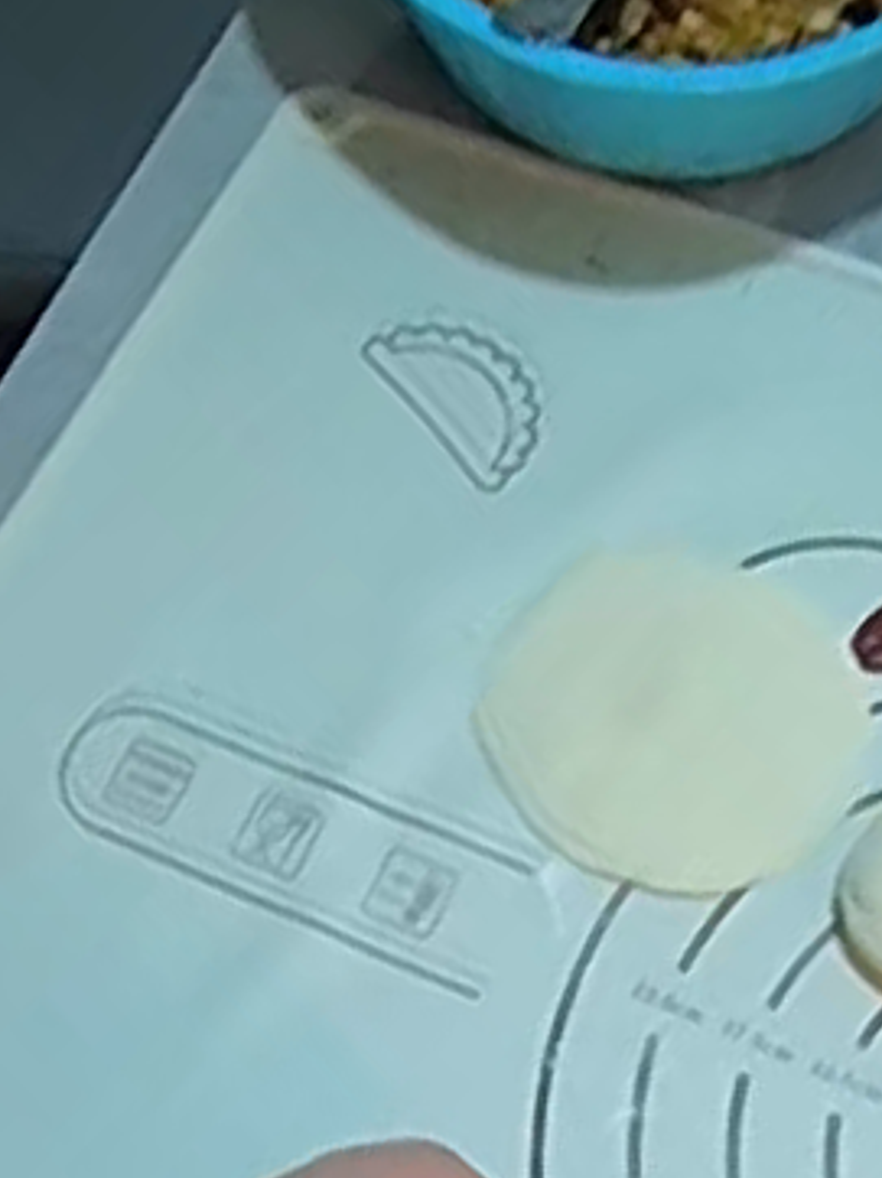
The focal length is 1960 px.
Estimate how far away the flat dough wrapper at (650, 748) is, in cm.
54.9
